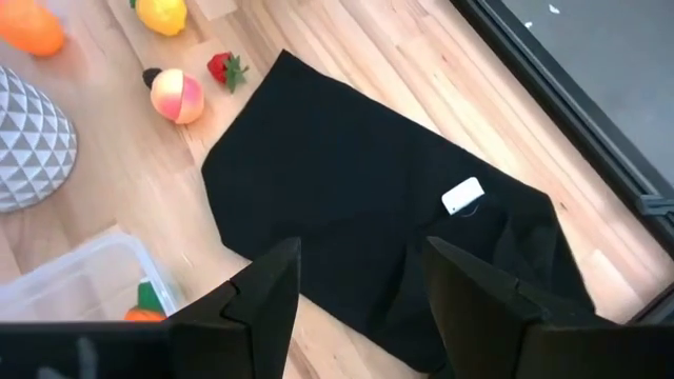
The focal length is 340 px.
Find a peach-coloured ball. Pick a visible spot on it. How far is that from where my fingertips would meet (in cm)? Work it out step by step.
Where the fingertips would meet: at (368, 250), depth ≈ 10.9 cm
Peach-coloured ball: at (176, 93), depth ≈ 33.6 cm
Forward = object depth - fingertip depth = 33.6 - 10.9 = 22.7 cm
Right of the fingertips ≈ -16.7 cm
Down from the fingertips ≈ -11.6 cm
Straight-line distance = √(forward² + right² + down²) = √(22.7² + (-16.7)² + (-11.6)²) = 30.5 cm
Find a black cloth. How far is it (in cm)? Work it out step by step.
Pixel: (326, 172)
Opposite edges: (342, 320), (456, 146)
Apparent size = √((456 - 342)² + (320 - 146)²) = 208 px
Real size ≈ 22.7 cm
Distance from the camera = focal length · real size / apparent size = 340 · 22.7 / 208 = 37.1 cm
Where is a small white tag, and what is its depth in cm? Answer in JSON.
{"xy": [467, 193], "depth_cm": 36.9}
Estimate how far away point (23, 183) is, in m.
0.303
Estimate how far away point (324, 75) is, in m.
0.403
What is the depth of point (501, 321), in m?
0.067
